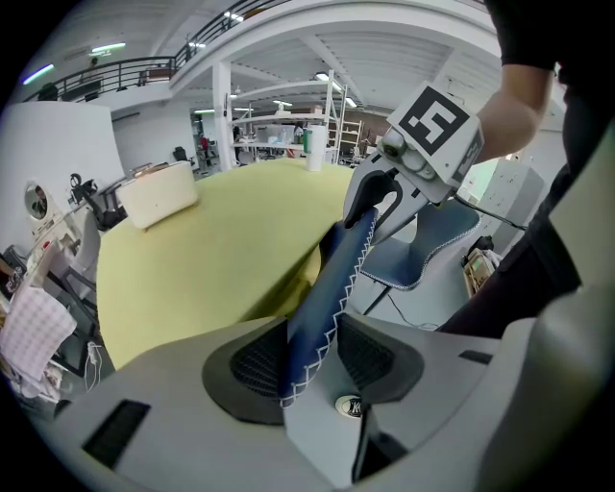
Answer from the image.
- Please report the distance between the lens and the point at column 211, row 210. No need to be exact. Reply in plain English.
- Looks like 0.35 m.
- distance from camera to the point at column 201, row 124? No need to be exact. Reply in plain English.
- Depth: 4.10 m.
- How far is the point at column 425, row 243 from me, looking through this camera? No need to be exact. Reply in plain English.
- Somewhere near 0.55 m.
- For this image, determine the depth of the point at column 297, row 194. No need to be exact. Reply in plain English.
- Estimated at 0.45 m.
- Say how far the point at column 430, row 258 is from the point at column 226, row 148. No need to be exact. Reply in plain English.
- My estimate is 3.35 m.
- The point at column 430, row 258 or the point at column 237, row 121: which one is nearer the camera? Reply in plain English.
- Going with the point at column 430, row 258.
